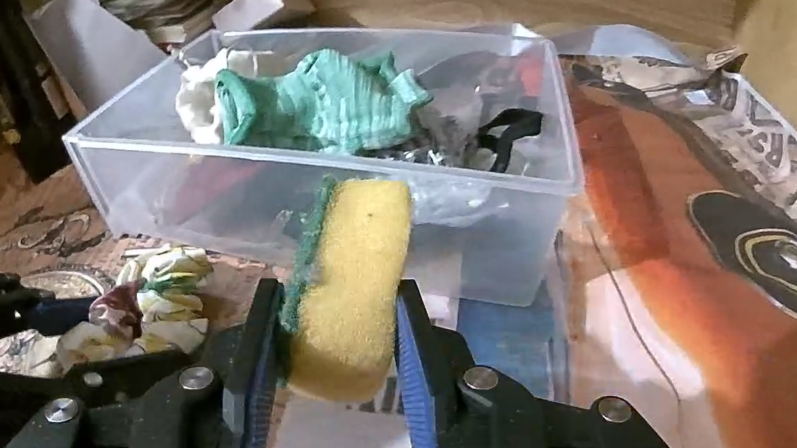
Pushing the yellow sponge to the green knitted sock moves it, in depth from the camera, farther
Along the image's vertical axis, the yellow sponge is displaced from the green knitted sock in this direction: down.
